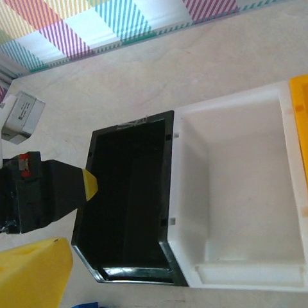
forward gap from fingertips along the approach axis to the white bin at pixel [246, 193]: 174 millimeters
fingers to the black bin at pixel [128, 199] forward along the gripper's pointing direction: 208 millimeters
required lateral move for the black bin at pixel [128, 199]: Left
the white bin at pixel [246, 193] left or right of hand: Right
